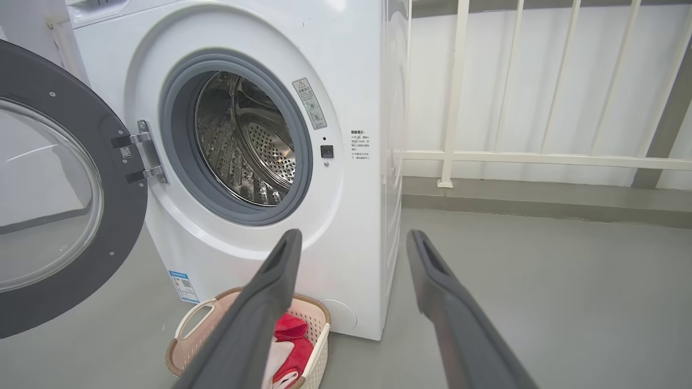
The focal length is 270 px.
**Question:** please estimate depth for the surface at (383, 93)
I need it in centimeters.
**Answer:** 39.2 centimeters

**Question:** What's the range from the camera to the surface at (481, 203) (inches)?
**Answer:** 47.2 inches

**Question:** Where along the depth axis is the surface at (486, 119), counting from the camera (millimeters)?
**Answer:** 1221 millimeters

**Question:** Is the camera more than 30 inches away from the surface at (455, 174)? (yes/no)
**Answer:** yes

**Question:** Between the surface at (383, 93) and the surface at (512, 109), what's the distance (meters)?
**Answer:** 1.105 meters

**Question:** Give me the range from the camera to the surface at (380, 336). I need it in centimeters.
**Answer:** 62.9 centimeters

